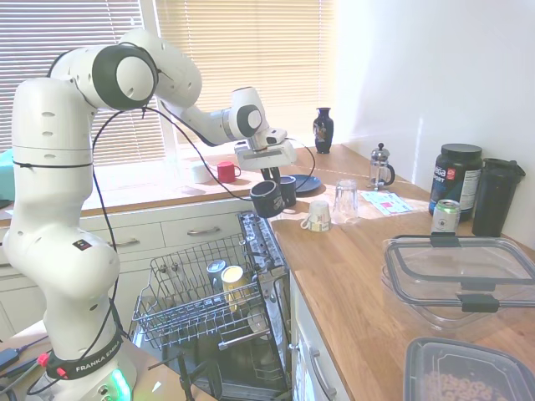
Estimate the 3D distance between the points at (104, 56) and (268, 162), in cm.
59.2
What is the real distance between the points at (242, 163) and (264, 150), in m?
0.102
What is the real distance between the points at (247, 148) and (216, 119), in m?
0.171
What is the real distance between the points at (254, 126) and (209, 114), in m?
0.140
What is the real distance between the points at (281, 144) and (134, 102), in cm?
49.8
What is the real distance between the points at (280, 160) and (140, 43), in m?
0.520
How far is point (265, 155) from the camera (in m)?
1.031
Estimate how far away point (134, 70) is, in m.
0.533
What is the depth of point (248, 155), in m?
1.062
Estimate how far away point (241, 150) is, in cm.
106.2
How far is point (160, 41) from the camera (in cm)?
64.1
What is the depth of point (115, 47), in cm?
53.3
